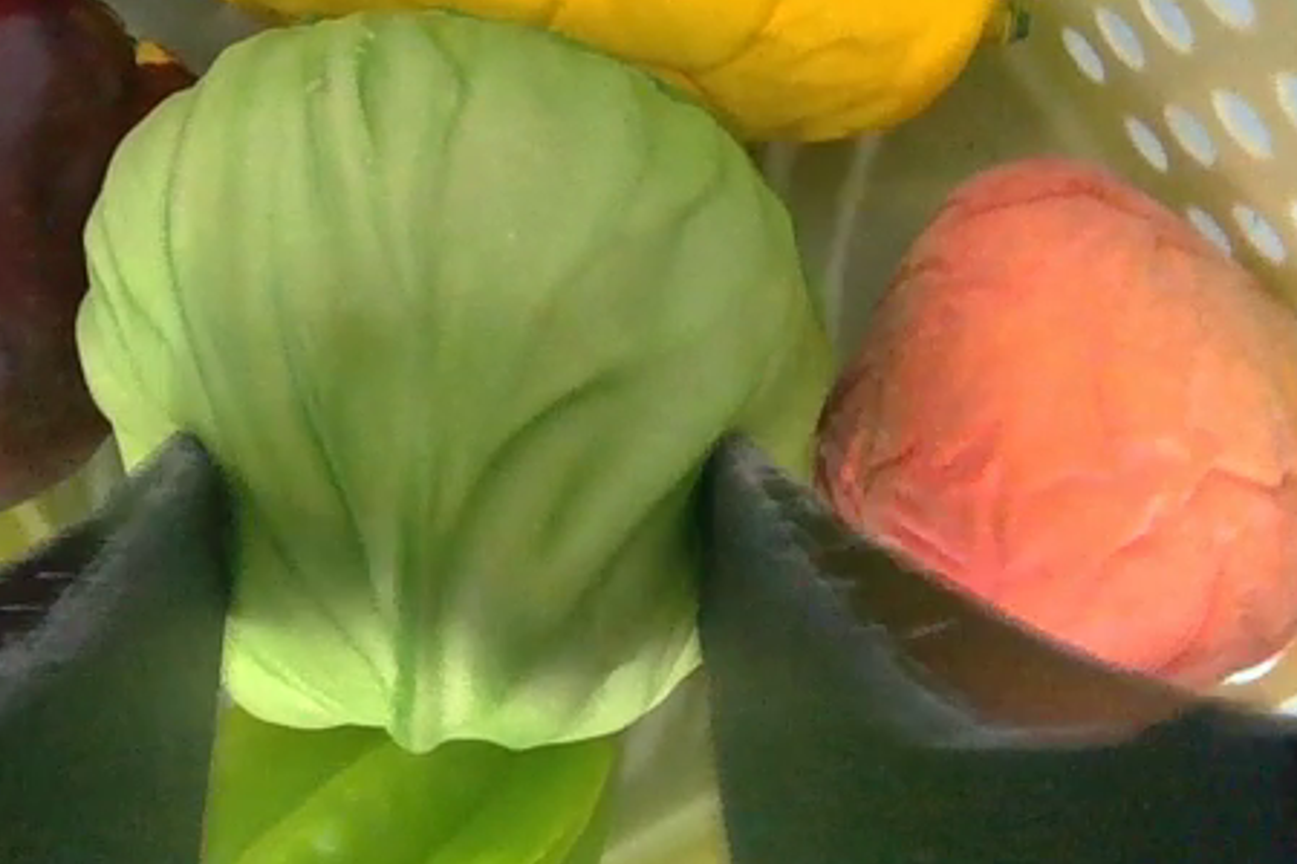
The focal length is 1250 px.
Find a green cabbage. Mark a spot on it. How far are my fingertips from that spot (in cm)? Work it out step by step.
Where the fingertips would meet: pixel (467, 452), depth ≈ 14.9 cm
Green cabbage: pixel (449, 290), depth ≈ 12.4 cm
Ahead = object depth − fingertip depth = 12.4 − 14.9 = -2.5 cm
Right of the fingertips ≈ -0.2 cm
Down from the fingertips ≈ -1.9 cm
Straight-line distance = √(ahead² + right² + down²) = √((-2.5)² + (-0.2)² + (-1.9)²) = 3.1 cm
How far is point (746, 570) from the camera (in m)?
0.112
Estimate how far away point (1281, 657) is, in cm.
15.5
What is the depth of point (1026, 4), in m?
0.168
